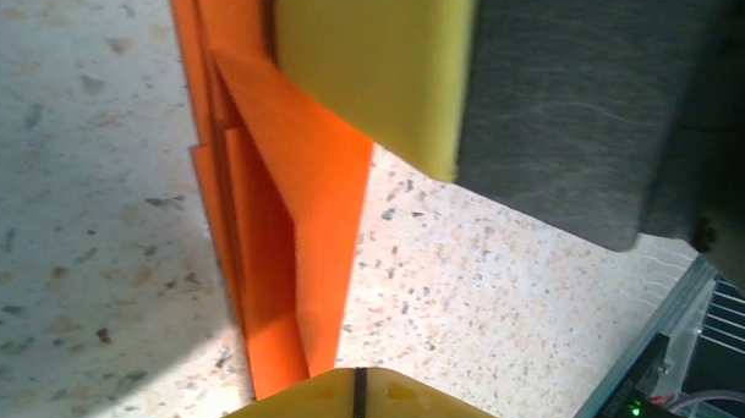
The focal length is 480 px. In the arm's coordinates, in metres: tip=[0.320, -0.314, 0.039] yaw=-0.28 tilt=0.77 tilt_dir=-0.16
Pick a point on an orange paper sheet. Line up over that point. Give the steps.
Orange paper sheet: pixel (281, 165)
Where the gripper would land: (283, 335)
Gap right in the picture: about 0.002 m
Gap up in the picture: about 0.041 m
Picture right, in the arm's axes = (cos(yaw), sin(yaw)) = (cos(-0.28), sin(-0.28)) = (0.961, -0.276)
Picture up, in the arm's axes = (-sin(yaw), cos(yaw)) = (0.276, 0.961)
Move = gap right * picture right + gap up * picture up = 0.002 * (0.961, -0.276) + 0.041 * (0.276, 0.961) = (0.013, 0.039) m
Goal = tip + move = (0.320, -0.314) + (0.013, 0.039) = (0.333, -0.275) m
Distance to move = sqrt(0.013^2 + 0.039^2) = 0.041 m
Already lined up (within 0.02 m)? 0.041 >= 0.02, so no
